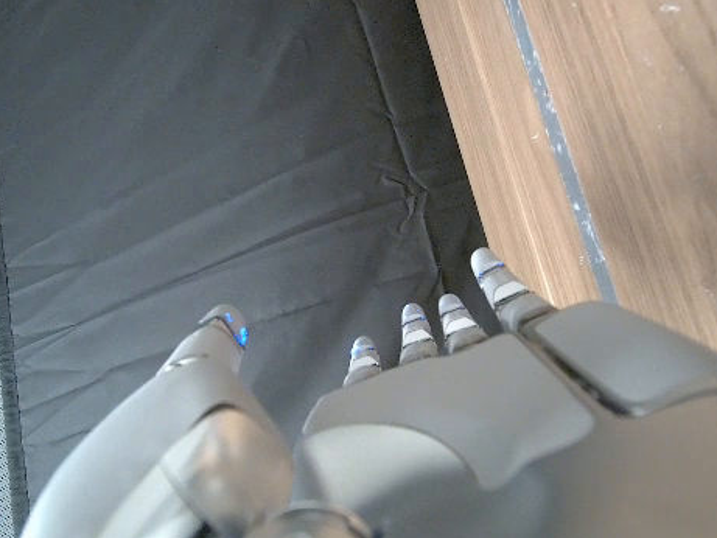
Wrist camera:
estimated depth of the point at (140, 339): 570 mm.
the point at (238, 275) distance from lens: 552 mm.
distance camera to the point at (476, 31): 322 mm.
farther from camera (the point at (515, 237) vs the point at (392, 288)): The point at (392, 288).
